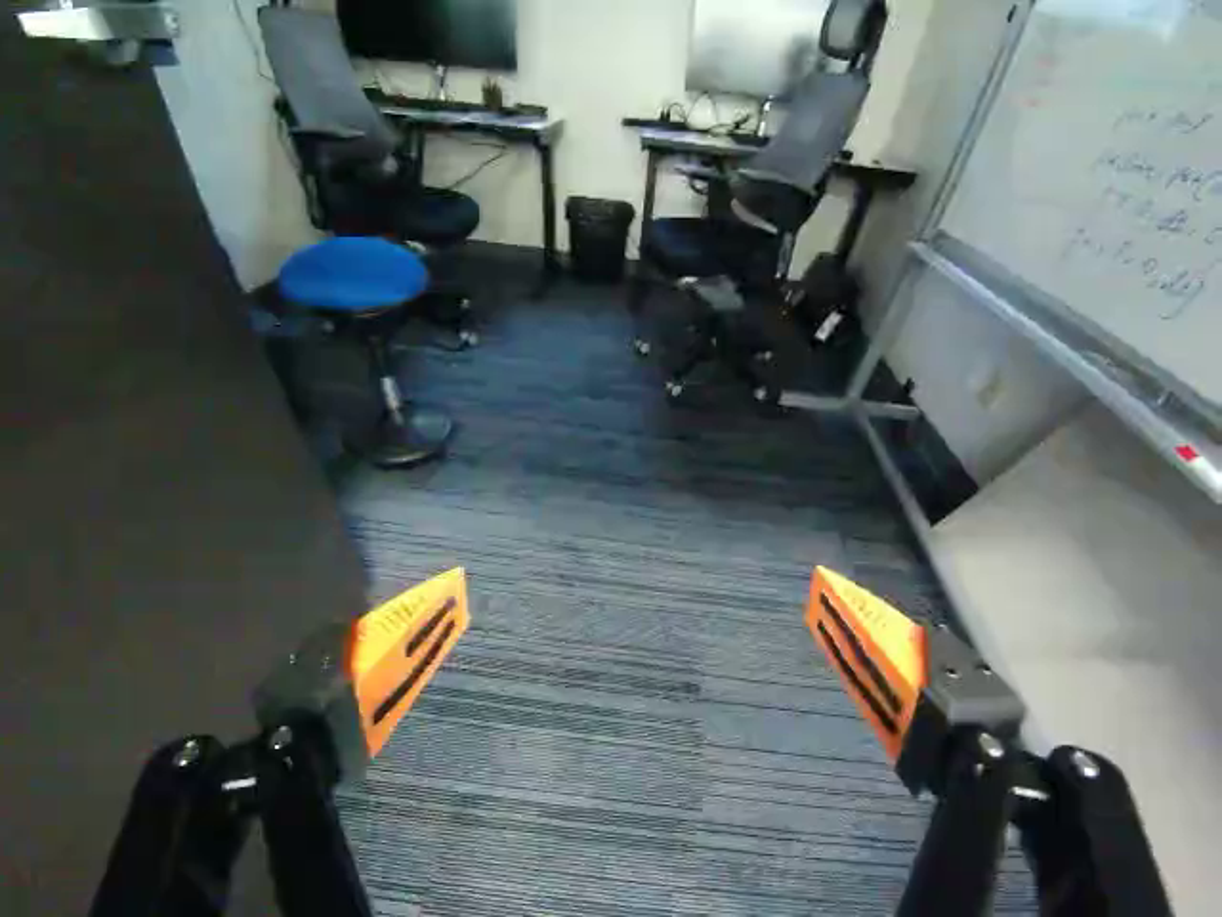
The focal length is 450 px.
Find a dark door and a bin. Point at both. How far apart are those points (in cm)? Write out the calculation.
Dark door: pixel (155, 480), depth: about 46.8 cm
Bin: pixel (600, 237), depth: about 252.5 cm
Gap in the image plane: about 137.4 cm
Depth gap = 252.5 - 46.8 = 205.7 cm
Straight-line distance = sqrt(gap in the image plane^2 + depth gap^2) = sqrt(137.4^2 + 205.7^2) = 247.4 cm
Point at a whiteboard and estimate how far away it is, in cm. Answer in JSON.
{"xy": [1129, 190], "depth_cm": 75.4}
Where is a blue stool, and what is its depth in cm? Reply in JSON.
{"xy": [354, 276], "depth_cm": 106.6}
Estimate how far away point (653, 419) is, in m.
1.702
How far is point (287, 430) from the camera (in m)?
0.737
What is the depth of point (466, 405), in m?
1.661
